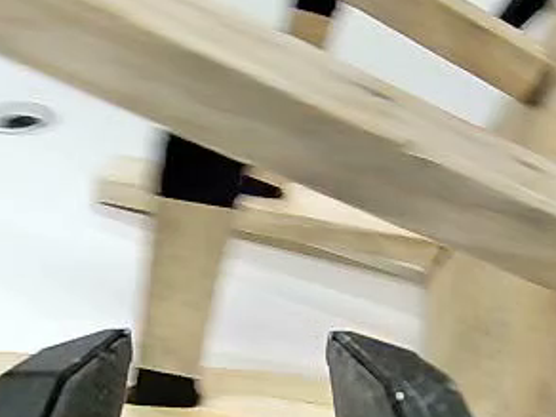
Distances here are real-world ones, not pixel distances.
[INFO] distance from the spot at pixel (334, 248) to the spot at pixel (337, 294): 0.029 meters
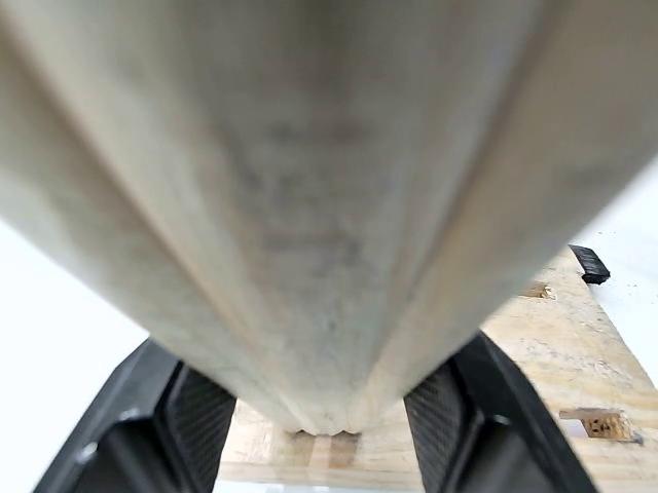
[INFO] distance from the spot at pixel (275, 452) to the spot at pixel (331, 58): 0.109 meters
